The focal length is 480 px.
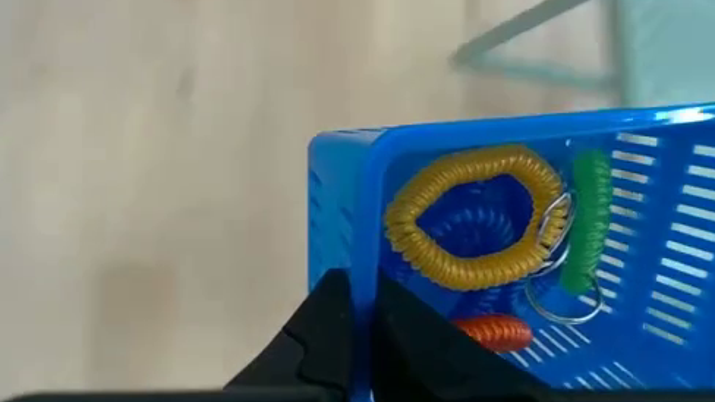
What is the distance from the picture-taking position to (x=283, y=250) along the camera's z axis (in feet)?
1.099

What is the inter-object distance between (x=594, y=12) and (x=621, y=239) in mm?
432

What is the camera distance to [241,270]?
12.52 inches

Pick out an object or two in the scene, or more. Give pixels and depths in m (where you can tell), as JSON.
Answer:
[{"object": "green coil", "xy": [591, 220], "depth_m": 0.182}, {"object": "yellow coil ring", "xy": [471, 220]}, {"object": "silvery ring", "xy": [567, 298]}]

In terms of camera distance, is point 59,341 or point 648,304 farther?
point 59,341

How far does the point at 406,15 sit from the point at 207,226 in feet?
0.810

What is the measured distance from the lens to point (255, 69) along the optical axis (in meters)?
0.341

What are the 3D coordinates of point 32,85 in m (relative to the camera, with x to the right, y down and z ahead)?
(-0.195, -0.069, 0.269)

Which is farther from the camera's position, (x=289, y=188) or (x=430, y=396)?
(x=289, y=188)

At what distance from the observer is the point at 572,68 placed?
508 mm

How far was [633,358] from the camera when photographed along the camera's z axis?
18.5 cm

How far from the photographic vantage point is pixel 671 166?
7.25 inches

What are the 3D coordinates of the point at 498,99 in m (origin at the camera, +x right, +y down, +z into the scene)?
(0.129, -0.094, 0.454)

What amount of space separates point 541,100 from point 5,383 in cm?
48.5

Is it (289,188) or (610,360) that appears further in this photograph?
(289,188)

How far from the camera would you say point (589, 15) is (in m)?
0.533

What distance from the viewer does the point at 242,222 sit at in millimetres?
323

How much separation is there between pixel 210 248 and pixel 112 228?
0.062 metres
